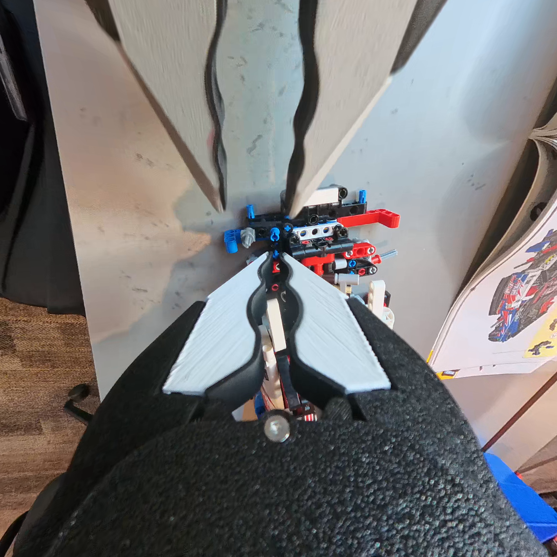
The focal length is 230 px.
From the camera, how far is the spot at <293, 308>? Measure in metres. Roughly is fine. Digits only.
0.11

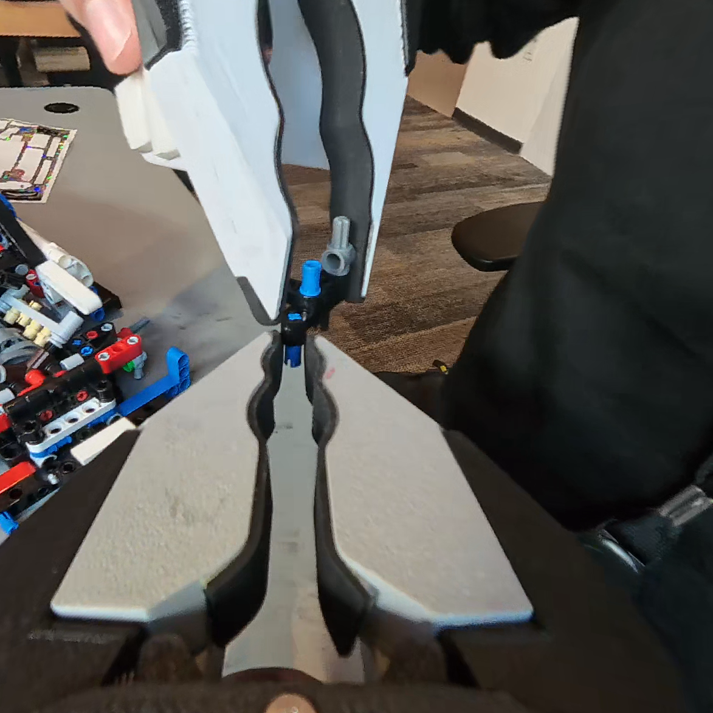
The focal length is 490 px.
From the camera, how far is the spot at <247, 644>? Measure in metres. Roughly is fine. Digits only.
0.16

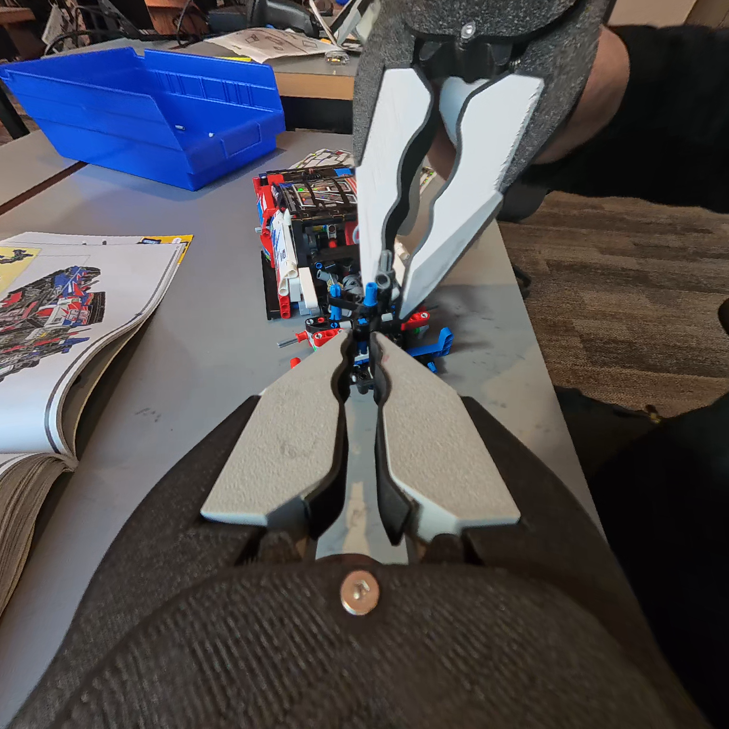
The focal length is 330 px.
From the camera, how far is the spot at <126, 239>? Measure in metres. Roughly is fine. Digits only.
0.35

